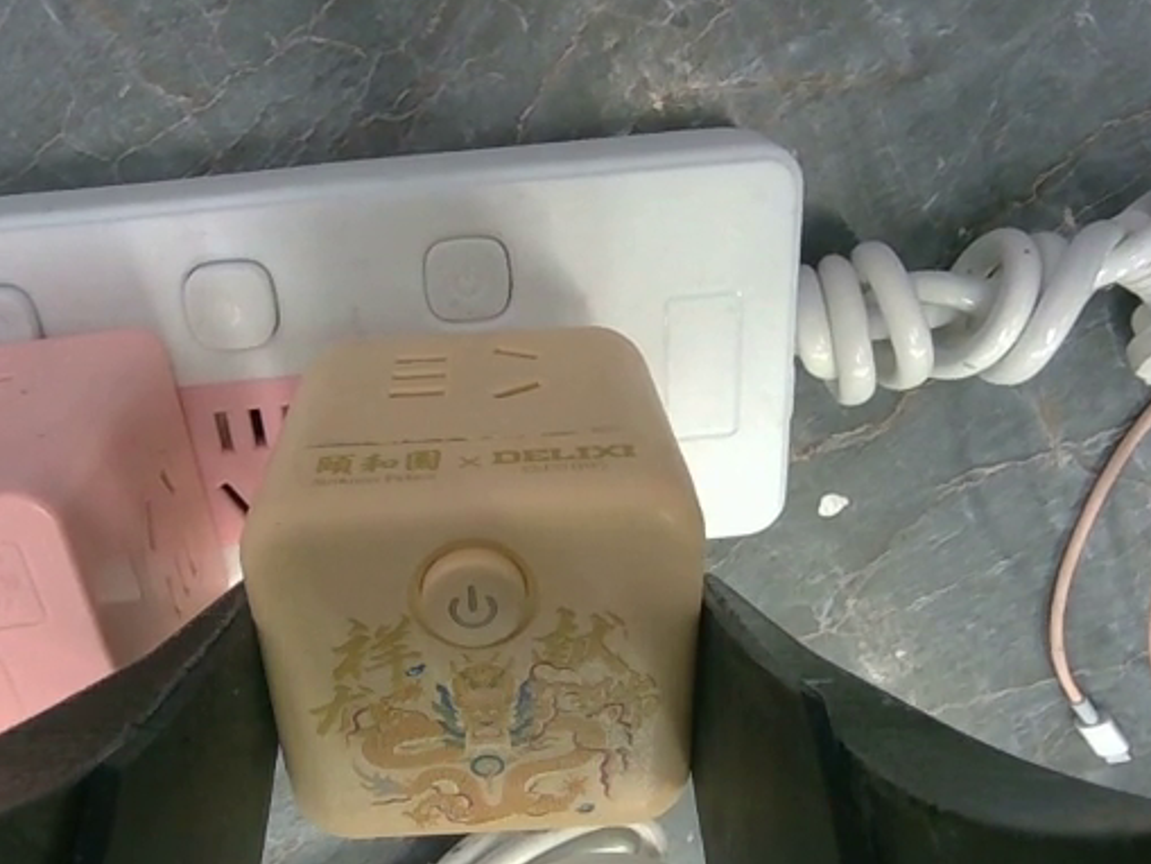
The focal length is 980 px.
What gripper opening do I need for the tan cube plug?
5.5 centimetres
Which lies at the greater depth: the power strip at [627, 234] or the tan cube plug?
the power strip
